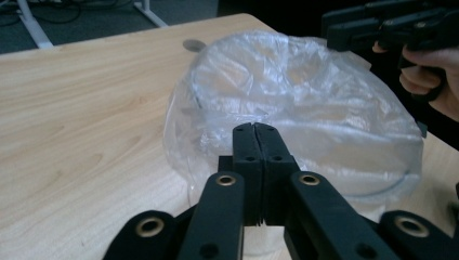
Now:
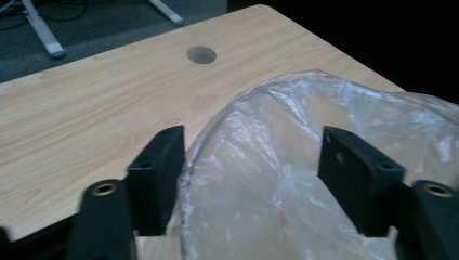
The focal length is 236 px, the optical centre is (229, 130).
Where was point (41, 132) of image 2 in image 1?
[62, 88]
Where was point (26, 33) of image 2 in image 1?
[18, 31]
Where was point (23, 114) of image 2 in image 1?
[47, 74]
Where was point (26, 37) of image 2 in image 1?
[17, 35]
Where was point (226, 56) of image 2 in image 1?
hidden
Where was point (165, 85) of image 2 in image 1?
[164, 64]
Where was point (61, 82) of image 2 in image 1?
[77, 55]
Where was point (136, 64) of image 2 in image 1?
[141, 47]
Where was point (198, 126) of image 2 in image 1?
hidden
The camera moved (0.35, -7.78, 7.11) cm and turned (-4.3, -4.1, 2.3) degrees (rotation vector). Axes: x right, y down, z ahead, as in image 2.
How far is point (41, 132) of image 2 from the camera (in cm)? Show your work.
In image 1: (62, 88)
Lens distortion: small
With the camera's turn undone = (62, 88) rotated by (4.3, 4.1, -2.3) degrees = (82, 78)
Disparity in y = 78 - 132 = -54 px
Pixels from centre = 78 - 130 = -52 px
Depth = (focal length * move down - pixels from centre * move ahead) / disparity = (236 * (-7.78) - (-52) * 7.11) / (-54) = (-1836.08 - (-369.72)) / (-54) = -1466.36 / (-54) = 27.2 cm
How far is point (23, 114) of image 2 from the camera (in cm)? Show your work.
In image 1: (47, 74)
Lens distortion: small
With the camera's turn undone = (47, 74) rotated by (4.3, 4.1, -2.3) degrees = (67, 65)
Disparity in y = 65 - 114 = -49 px
Pixels from centre = 65 - 130 = -65 px
Depth = (focal length * move down - pixels from centre * move ahead) / disparity = (236 * (-7.78) - (-65) * 7.11) / (-49) = (-1836.08 - (-462.15)) / (-49) = -1373.93 / (-49) = 28.0 cm
